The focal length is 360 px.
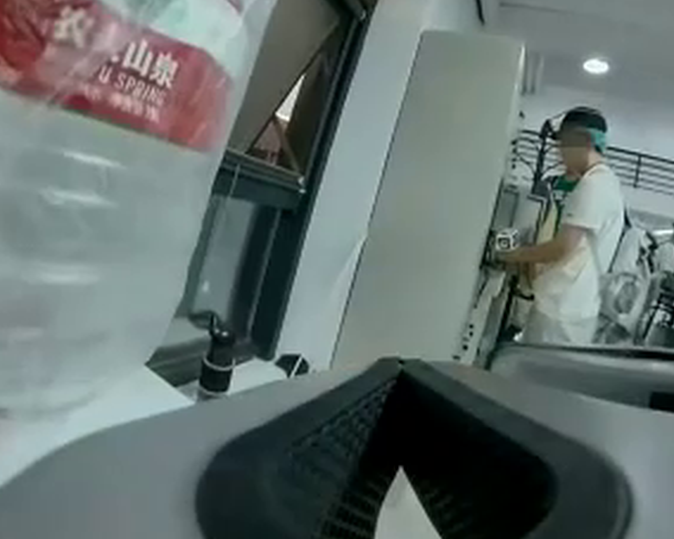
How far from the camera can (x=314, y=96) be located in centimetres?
132.7

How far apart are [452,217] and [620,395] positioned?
45.08 inches

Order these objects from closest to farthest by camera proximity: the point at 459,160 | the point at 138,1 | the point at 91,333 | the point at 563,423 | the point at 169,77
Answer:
the point at 563,423, the point at 138,1, the point at 169,77, the point at 91,333, the point at 459,160

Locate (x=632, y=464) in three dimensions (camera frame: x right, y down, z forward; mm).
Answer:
(49, 37, 49)

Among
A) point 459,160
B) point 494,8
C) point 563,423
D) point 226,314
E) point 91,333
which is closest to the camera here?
point 563,423

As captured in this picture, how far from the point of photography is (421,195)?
3.986 ft

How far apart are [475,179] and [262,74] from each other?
83.3 centimetres

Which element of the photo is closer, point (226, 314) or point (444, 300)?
point (444, 300)

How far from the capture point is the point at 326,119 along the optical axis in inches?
52.37

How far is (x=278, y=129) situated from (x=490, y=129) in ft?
2.645

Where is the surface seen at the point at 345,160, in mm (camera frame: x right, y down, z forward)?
(26, -416, 1333)

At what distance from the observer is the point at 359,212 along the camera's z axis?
4.302ft

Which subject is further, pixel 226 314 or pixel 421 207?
pixel 226 314

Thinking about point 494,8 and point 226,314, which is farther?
point 494,8

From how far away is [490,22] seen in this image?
2.143 meters

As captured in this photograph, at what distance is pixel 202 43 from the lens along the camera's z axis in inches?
6.81

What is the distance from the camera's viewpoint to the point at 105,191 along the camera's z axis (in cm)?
16.4

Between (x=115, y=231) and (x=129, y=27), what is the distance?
4.04 inches

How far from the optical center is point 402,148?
4.063 ft

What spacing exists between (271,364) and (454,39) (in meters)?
1.472

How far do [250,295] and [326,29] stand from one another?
3.703 feet

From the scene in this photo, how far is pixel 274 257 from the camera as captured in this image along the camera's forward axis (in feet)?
4.770

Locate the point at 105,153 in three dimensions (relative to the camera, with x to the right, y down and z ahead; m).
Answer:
(-0.112, -0.050, 0.154)
